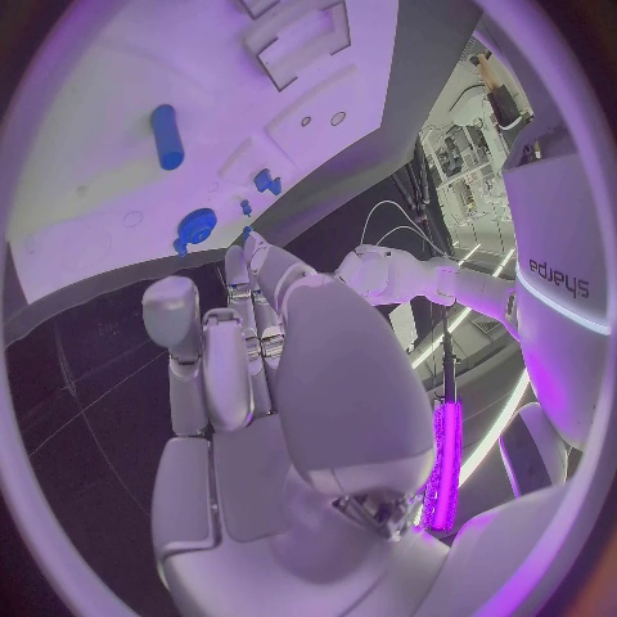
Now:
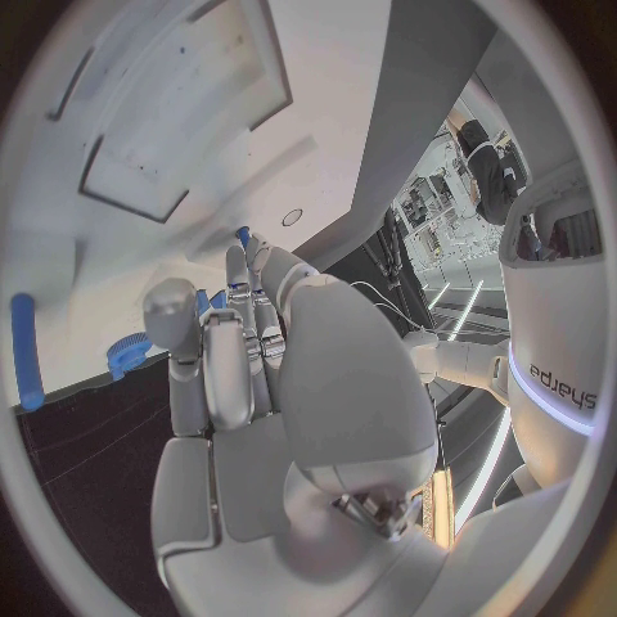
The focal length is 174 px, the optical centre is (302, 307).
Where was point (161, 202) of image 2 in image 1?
[281, 78]
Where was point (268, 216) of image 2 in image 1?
[322, 114]
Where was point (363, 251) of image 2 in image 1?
[392, 182]
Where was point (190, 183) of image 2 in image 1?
[297, 73]
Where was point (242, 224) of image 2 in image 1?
[306, 115]
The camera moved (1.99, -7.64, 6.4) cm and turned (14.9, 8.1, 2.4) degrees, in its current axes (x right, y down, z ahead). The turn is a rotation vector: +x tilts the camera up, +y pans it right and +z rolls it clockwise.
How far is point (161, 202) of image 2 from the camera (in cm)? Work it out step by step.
Match in image 1: (281, 78)
Lens distortion: too large to triangulate
Depth by eye ≈ 4.9 cm
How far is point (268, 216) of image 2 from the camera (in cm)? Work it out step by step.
Match in image 1: (322, 114)
Lens distortion: too large to triangulate
Depth by eye ≈ 13.3 cm
